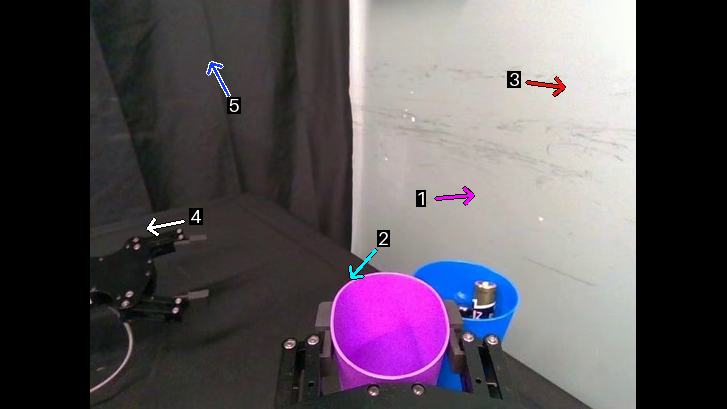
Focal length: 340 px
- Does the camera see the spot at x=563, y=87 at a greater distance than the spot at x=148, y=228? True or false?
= False
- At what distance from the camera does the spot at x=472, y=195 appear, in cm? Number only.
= 70.9
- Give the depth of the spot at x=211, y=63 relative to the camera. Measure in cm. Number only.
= 70.0
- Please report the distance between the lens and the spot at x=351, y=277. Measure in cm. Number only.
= 52.0
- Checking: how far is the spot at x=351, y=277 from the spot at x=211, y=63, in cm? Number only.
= 53.9
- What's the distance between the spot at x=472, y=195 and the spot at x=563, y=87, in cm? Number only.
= 26.1
